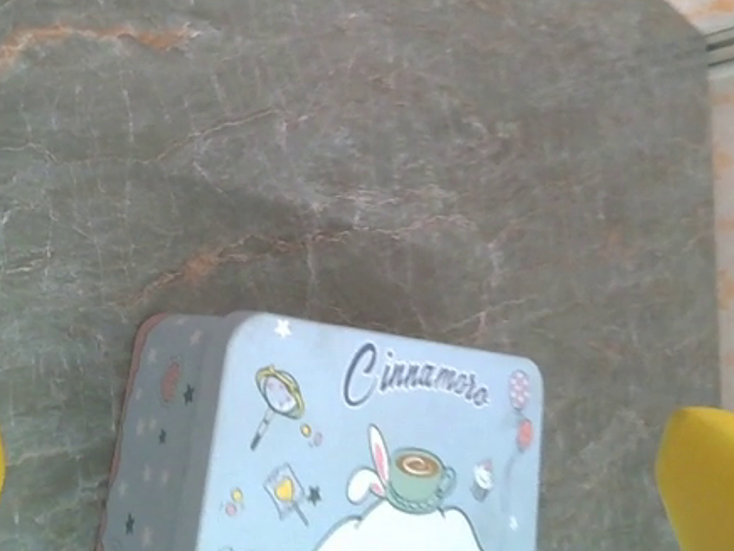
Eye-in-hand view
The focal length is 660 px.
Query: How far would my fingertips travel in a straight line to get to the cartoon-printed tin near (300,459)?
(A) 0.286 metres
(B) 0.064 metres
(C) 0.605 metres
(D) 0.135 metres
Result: D
